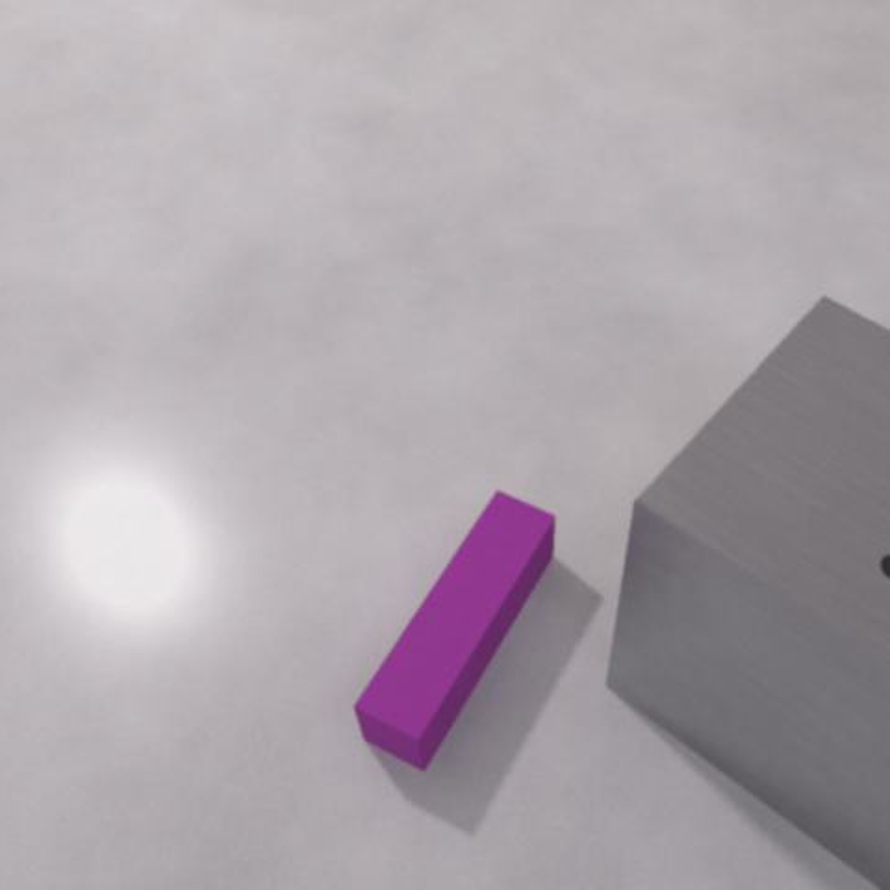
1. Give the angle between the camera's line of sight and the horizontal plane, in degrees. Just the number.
53
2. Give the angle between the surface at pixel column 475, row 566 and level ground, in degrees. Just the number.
0
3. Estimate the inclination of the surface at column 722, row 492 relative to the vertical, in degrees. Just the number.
90
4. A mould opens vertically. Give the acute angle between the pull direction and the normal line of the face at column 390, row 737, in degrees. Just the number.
90
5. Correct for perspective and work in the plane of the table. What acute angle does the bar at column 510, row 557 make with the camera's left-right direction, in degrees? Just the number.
60
